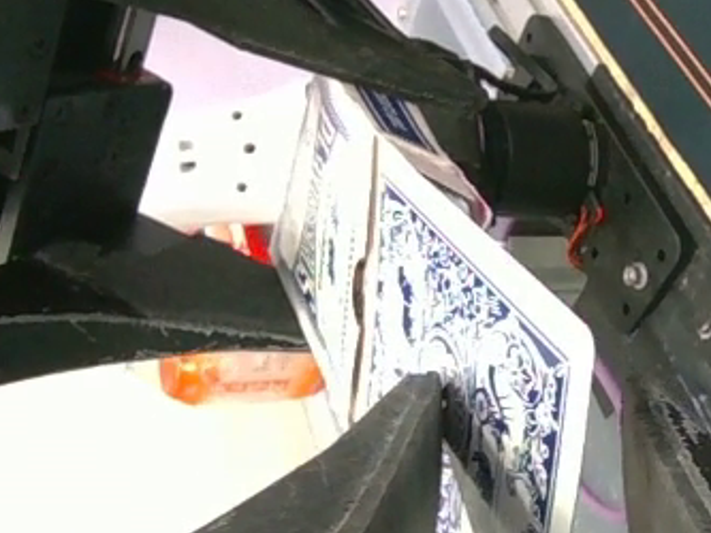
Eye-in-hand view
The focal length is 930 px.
Not the pixel distance, the real one: how far is the point at (504,305) from the point at (562,131)? Reply in plain English. Answer: The distance separating the point at (504,305) and the point at (562,131) is roughly 14.3 inches.
Not the pixel distance, the real one: how far is the point at (109,295) from the point at (259,216)? Reply in plain English. Answer: The distance separating the point at (109,295) and the point at (259,216) is roughly 8.4 inches.
Not the pixel distance, the real one: how far is the point at (340,389) from the point at (364,465)? Reply in plain English. Answer: The distance separating the point at (340,389) and the point at (364,465) is roughly 3.7 inches.
Estimate the distance from the camera to the point at (583,250). Reply in plain English. Answer: In camera coordinates, the point at (583,250) has a depth of 19.5 inches.
